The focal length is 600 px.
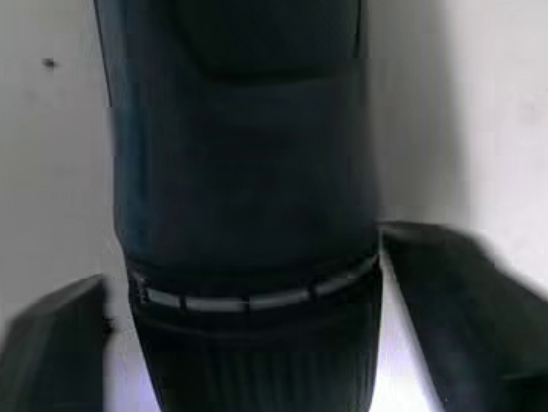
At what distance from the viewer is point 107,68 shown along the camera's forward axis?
83mm

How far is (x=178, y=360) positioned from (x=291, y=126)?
0.129 ft

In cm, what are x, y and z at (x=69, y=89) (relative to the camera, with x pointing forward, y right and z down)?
(10.4, -3.7, -2.1)

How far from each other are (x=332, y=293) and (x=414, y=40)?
4.2 cm

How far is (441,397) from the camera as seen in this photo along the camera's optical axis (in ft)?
0.305

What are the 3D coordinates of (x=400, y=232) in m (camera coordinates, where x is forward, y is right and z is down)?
(0.103, 0.021, 0.004)

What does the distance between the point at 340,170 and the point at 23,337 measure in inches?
1.98

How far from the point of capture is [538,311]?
79mm

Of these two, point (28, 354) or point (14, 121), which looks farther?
point (14, 121)

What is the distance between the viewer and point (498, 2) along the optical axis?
0.097 metres

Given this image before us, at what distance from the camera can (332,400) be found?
0.312 ft

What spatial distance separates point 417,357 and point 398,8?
59 mm

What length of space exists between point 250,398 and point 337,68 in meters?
0.050

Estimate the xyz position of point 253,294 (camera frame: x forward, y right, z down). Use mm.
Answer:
(85, -3, 13)

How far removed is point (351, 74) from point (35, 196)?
64 mm

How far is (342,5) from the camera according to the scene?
85mm

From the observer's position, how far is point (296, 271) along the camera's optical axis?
86 mm

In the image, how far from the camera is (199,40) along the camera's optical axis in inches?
3.01

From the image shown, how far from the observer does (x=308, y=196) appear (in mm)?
85
